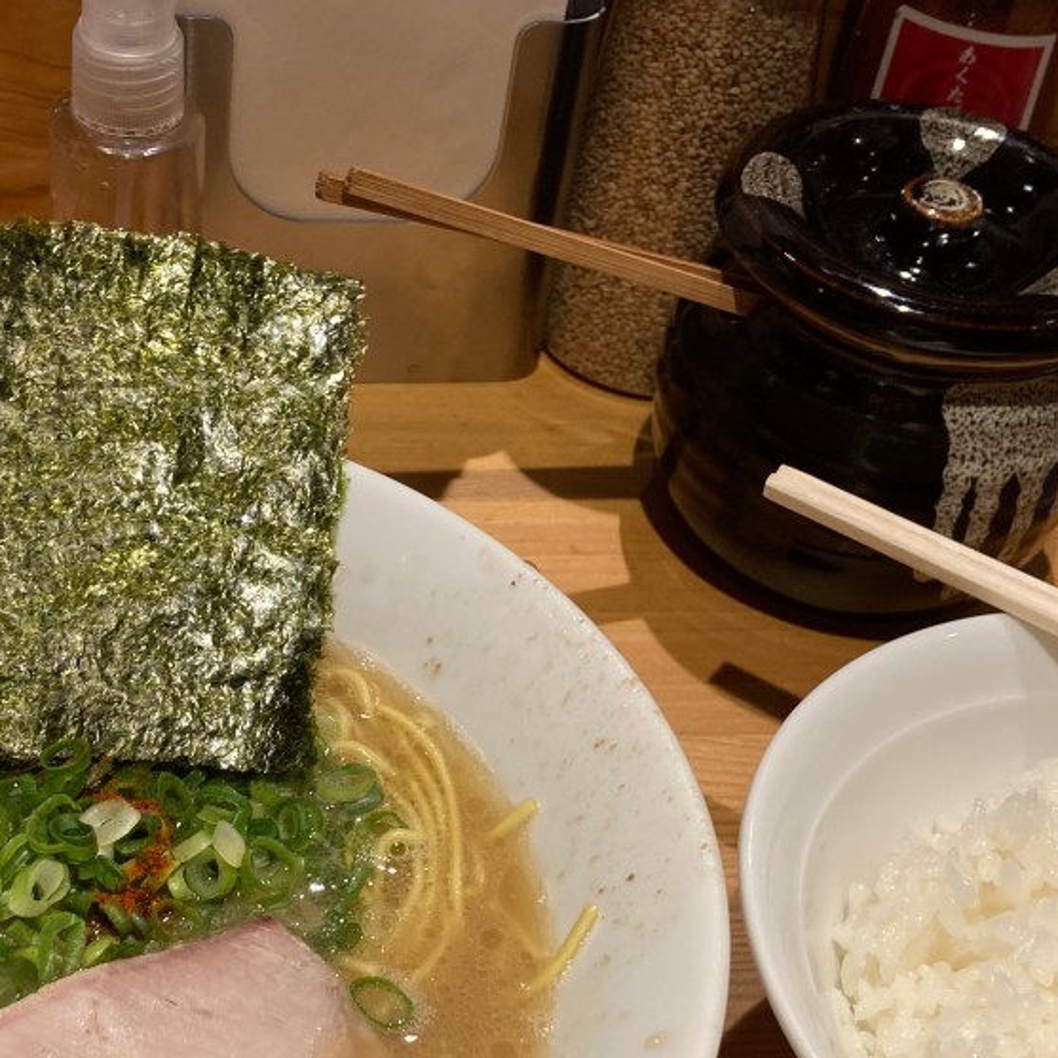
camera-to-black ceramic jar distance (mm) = 532
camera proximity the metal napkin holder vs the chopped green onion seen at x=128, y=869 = chopped green onion
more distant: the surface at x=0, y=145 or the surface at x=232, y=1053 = surface at x=0, y=145
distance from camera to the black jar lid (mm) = 551
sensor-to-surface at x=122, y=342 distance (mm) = 521
